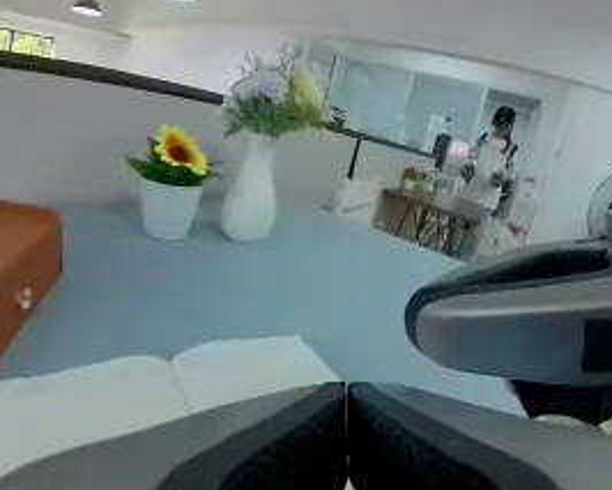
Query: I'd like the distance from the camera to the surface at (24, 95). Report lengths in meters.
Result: 0.449
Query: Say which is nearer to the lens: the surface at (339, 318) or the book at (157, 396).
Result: book at (157, 396)
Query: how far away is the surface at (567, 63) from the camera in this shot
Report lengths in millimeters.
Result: 2548
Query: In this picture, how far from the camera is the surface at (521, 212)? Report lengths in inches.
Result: 126.7
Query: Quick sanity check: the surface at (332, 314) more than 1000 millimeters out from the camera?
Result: Nope.
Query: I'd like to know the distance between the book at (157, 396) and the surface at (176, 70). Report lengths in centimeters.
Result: 590.1
